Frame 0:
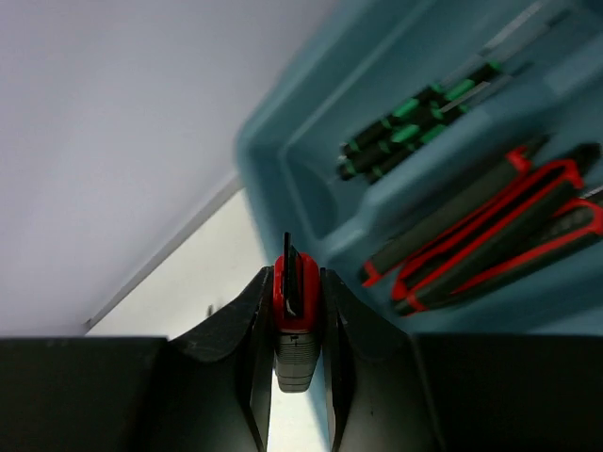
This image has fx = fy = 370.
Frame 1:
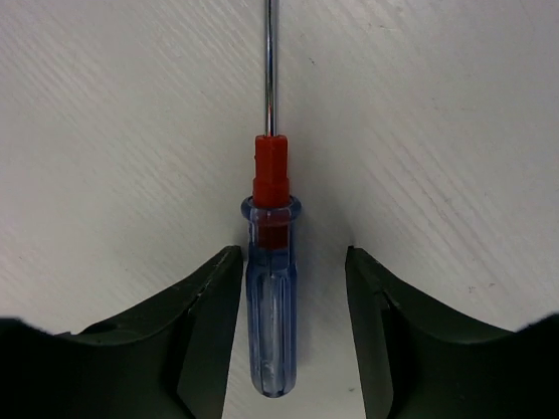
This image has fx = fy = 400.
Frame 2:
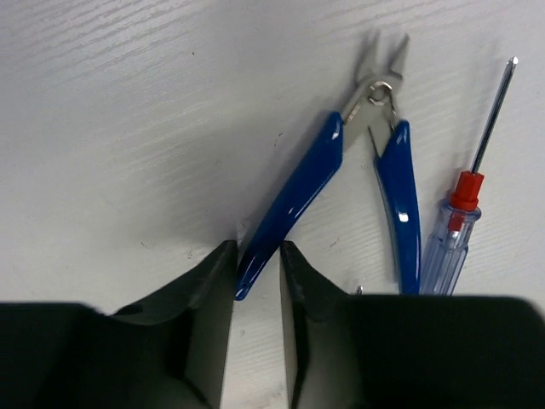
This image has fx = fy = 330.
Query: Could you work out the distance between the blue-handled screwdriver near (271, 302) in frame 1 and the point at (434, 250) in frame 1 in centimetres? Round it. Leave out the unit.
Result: 6
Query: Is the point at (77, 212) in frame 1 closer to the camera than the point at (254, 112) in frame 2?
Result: No.
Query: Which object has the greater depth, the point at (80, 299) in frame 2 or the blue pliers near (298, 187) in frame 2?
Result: point at (80, 299) in frame 2
